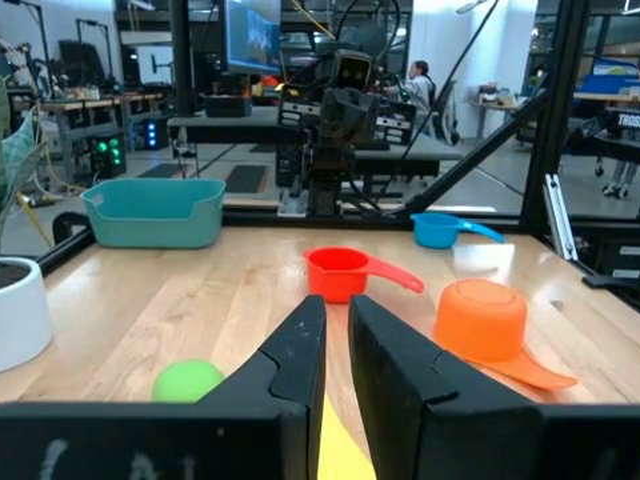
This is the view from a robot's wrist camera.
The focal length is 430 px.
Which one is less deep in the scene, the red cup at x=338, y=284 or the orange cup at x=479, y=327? the orange cup
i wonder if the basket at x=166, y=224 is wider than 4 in yes
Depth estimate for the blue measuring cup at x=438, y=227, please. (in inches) around 26.0 in
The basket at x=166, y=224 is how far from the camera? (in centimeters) around 63.3 cm
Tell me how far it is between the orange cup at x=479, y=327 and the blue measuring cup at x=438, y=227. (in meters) around 0.310 m
